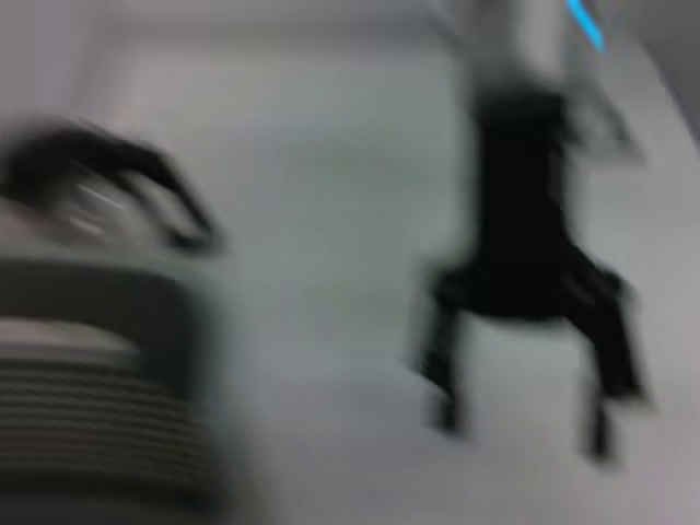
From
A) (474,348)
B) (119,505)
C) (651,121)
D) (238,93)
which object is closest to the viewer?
(119,505)

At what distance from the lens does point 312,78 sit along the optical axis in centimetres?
79.1

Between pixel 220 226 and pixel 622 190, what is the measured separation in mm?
364

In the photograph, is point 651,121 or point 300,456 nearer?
point 300,456

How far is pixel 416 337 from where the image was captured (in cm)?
49.9

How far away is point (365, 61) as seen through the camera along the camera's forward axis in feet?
2.542

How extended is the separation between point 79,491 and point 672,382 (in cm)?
39.1

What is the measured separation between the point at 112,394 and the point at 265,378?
0.152m

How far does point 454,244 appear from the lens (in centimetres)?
56.9

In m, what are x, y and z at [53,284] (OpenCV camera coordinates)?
(-0.128, 0.008, 0.297)

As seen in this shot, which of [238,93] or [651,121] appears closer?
[651,121]

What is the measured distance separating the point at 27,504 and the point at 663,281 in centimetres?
47.7

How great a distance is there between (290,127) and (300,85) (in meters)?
0.088

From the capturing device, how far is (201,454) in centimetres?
36.5

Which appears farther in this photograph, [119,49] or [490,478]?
[119,49]

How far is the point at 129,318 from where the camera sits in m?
0.303

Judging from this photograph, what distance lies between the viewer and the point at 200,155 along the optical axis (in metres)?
0.690

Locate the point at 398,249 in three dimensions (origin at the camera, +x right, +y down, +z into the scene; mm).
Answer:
(48, -15, 569)

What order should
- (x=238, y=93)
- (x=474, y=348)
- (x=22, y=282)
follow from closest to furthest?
(x=22, y=282) → (x=474, y=348) → (x=238, y=93)

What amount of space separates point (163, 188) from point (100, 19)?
335 mm

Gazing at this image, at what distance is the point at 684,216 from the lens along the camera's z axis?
0.576m

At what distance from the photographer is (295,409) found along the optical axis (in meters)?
0.461

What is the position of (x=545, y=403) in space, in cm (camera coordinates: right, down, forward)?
(13.7, 9.2, 45.3)
